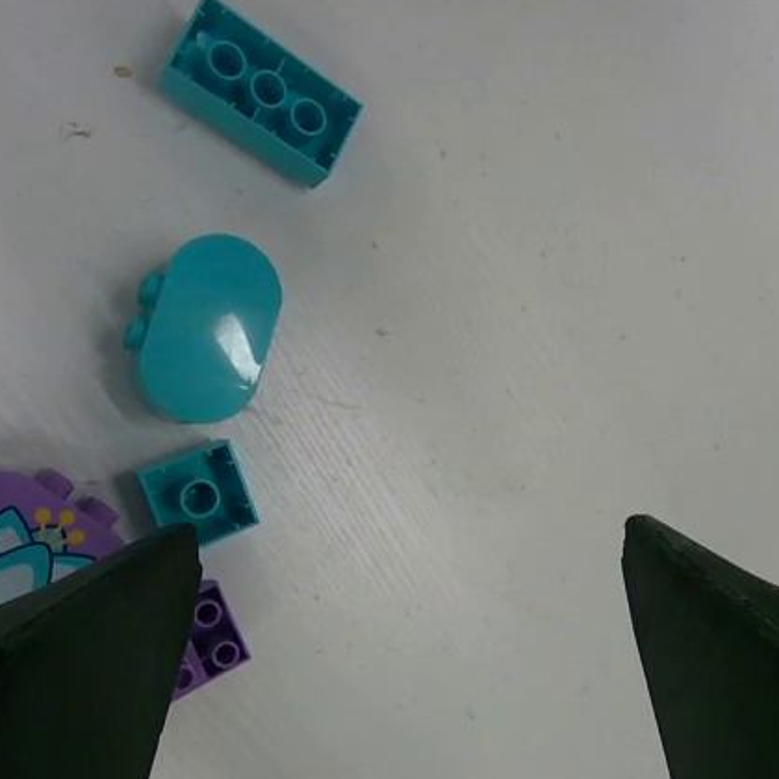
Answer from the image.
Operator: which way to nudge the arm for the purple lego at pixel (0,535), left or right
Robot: Left.
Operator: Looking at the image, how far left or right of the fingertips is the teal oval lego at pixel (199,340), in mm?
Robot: 70 millimeters to the left.
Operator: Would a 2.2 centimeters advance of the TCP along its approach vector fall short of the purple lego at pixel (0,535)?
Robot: Yes.
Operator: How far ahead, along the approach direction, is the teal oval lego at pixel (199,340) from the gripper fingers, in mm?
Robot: 94 millimeters.
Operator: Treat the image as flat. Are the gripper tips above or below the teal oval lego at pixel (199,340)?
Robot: Below.
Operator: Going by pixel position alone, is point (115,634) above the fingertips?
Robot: No.
